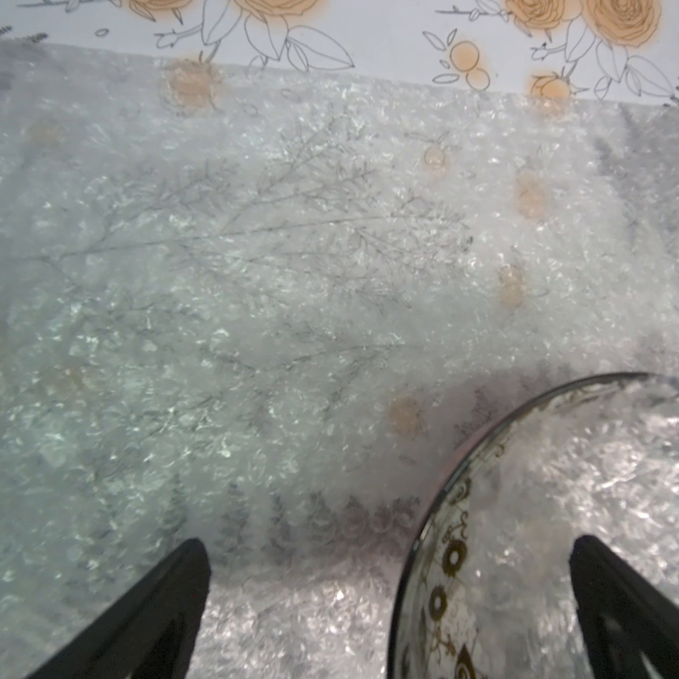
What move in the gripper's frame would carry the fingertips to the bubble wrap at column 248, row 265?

Left: 1.9 inches; up: 1.9 inches; forward: 2.7 inches

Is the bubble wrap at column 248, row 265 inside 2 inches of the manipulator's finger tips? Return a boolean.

False

